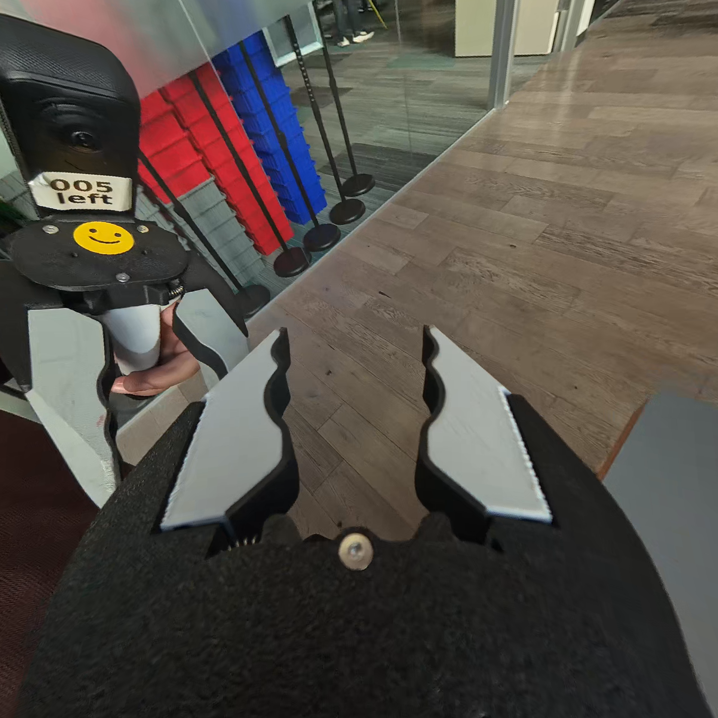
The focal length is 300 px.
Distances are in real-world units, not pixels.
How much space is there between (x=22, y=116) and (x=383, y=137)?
9.689 ft

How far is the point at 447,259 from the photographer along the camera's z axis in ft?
5.045

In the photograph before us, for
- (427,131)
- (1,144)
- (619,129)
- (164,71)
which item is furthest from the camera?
(427,131)

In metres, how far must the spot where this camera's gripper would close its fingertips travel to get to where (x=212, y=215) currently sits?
1.738

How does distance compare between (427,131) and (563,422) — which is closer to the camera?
(563,422)

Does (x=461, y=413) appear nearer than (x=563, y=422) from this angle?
Yes

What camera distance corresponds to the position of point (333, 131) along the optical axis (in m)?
2.811

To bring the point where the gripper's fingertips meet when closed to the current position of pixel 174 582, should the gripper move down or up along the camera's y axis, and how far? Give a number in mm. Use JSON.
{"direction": "down", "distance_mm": 52}

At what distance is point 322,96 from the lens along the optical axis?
339.9cm

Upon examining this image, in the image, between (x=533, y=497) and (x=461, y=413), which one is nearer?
(x=533, y=497)

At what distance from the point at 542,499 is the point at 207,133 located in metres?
1.913

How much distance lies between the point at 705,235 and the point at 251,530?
1.949 meters

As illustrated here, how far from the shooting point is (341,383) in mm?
1293

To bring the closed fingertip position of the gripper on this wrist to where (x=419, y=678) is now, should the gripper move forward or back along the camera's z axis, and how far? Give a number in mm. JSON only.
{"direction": "back", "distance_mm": 114}

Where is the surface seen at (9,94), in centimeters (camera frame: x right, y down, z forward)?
(-12.0, -9.1, 10.4)

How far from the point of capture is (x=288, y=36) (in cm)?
133.3

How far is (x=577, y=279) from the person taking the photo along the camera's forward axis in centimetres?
128.2

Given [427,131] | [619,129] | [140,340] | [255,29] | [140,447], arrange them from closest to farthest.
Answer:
[140,340], [255,29], [140,447], [619,129], [427,131]

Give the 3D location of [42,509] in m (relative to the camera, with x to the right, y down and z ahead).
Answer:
(-0.218, 0.104, 0.208)

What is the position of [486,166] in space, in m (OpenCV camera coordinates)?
(0.798, -1.206, 1.888)

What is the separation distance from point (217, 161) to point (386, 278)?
3.381 feet

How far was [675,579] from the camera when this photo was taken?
254 millimetres

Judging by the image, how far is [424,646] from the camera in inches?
1.63

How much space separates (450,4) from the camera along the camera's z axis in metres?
3.975

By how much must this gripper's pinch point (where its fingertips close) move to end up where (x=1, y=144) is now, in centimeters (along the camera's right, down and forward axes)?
(-95.1, -55.7, 64.8)

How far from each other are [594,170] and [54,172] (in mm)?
2243

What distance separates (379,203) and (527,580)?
221.4 cm
